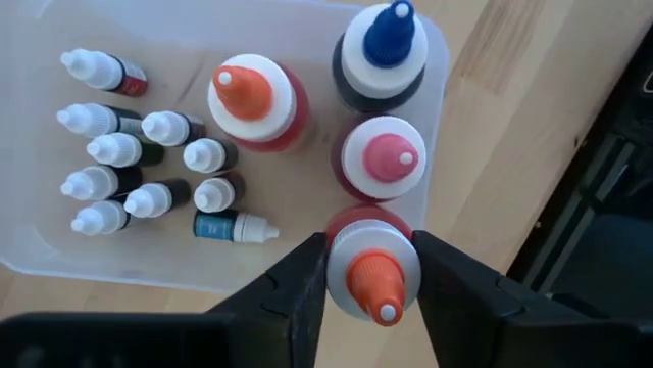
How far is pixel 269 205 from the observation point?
0.684 feet

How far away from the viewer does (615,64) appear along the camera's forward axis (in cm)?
20.4

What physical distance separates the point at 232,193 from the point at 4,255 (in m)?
0.163

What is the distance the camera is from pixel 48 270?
0.210m

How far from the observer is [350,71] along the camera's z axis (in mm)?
104

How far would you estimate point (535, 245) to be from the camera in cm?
21.5

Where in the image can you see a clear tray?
(305, 41)

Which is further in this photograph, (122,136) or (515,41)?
(515,41)

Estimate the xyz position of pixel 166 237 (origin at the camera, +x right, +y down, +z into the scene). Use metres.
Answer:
(-0.103, 0.032, 0.209)

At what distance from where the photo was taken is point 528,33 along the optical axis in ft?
0.660

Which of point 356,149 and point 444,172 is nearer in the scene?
point 356,149

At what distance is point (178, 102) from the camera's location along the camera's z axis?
7.91 inches

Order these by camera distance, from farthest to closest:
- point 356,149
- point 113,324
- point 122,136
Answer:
point 122,136 → point 356,149 → point 113,324

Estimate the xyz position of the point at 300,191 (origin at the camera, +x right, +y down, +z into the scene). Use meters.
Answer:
(-0.018, 0.003, 0.208)

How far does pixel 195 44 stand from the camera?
19.8 cm

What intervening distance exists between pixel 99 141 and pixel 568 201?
10.69 inches

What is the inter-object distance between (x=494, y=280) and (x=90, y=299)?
0.800 ft

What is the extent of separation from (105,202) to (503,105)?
23.5 cm
